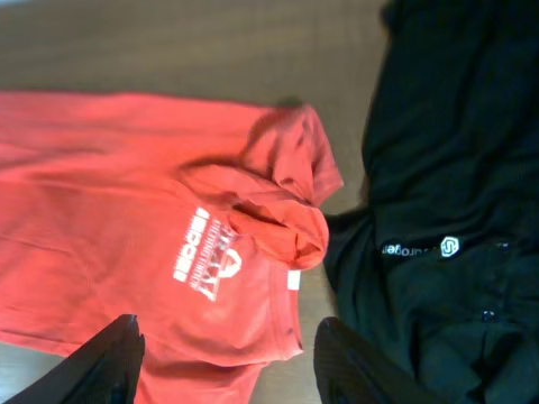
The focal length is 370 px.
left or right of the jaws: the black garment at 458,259 right
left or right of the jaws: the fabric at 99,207 left
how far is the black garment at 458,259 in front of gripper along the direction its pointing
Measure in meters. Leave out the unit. 0.266
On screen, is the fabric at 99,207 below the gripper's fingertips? no
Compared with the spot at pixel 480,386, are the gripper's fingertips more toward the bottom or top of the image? top
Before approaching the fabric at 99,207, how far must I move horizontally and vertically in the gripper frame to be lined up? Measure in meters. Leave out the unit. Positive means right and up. [-0.180, -0.147]
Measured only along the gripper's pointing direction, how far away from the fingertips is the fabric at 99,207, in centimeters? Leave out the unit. 38.4
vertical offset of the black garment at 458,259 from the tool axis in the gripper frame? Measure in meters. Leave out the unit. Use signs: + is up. -0.154
